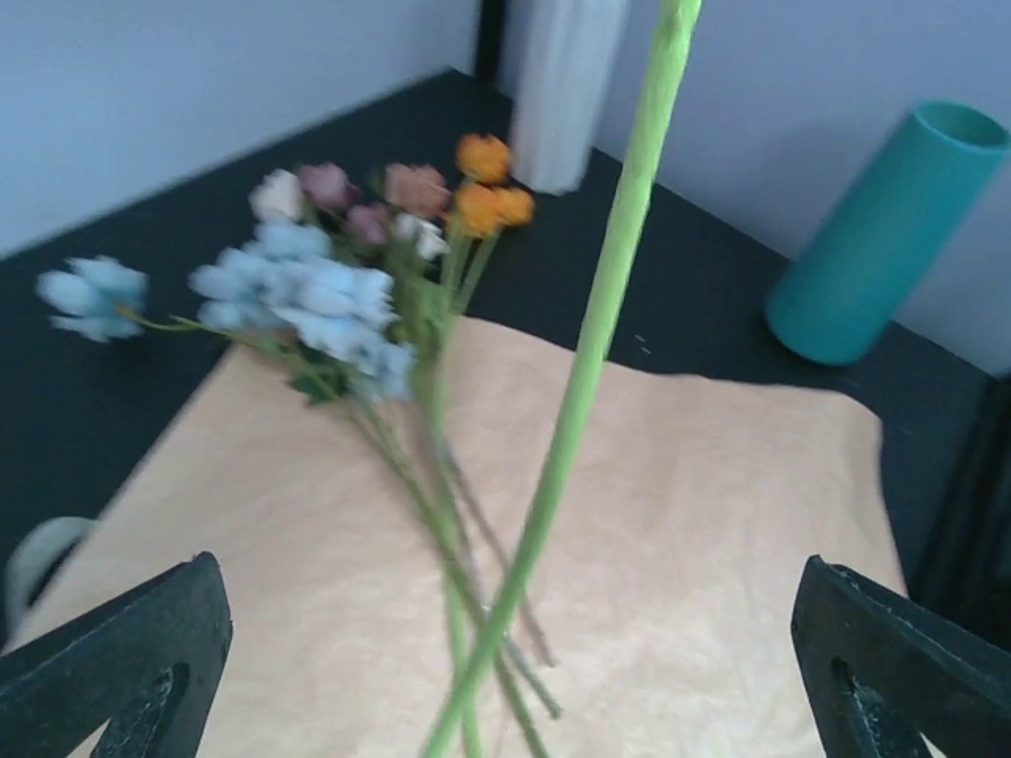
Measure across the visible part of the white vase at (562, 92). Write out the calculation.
True span ≈ 8.1 cm
Endpoints: (519, 85), (602, 99)
Span in the image = √((602 − 519)² + (99 − 85)²) = 84 px
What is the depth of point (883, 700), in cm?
7.5
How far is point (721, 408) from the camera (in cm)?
50.1
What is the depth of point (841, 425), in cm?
48.8
